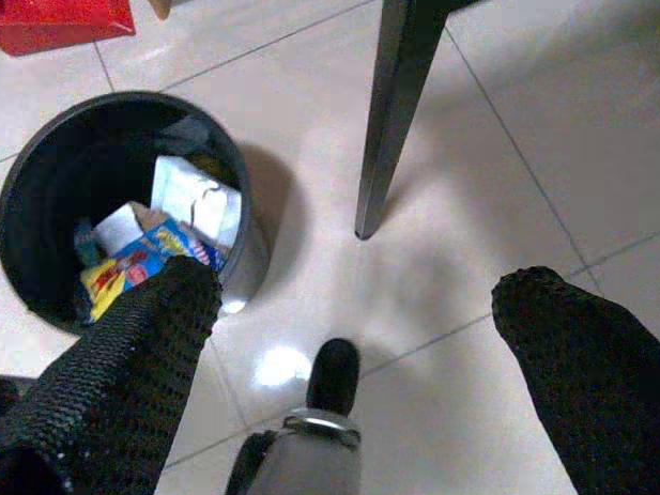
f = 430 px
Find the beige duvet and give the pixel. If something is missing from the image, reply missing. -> missing
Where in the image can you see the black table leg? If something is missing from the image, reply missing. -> (390, 108)
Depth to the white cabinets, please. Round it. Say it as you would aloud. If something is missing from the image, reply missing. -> missing
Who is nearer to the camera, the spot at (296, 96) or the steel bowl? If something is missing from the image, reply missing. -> missing
